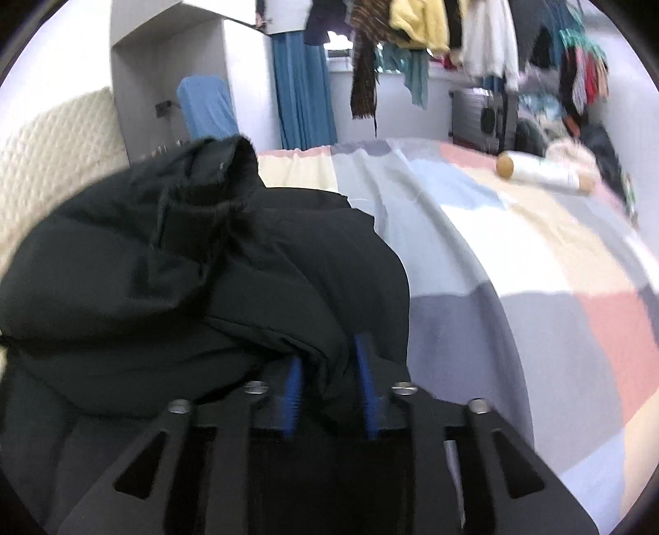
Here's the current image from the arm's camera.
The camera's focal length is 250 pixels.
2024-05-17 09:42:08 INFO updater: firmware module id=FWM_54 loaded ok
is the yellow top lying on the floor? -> no, it's hanging up at the back
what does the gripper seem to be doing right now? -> it seems to be handling a black jacket on a bed, maybe to fold or move it.
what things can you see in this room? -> there's a black jacket, a bed with a patchwork-style cover, a padded headboard, hanging clothes, a blue curtain, a suitcase and a lint roller-like white roll.
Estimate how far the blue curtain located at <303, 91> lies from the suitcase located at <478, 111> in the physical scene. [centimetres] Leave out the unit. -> 120.5
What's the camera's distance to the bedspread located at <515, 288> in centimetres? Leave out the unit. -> 19.8
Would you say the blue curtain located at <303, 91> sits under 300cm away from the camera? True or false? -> True.
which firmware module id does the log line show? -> FWM_54
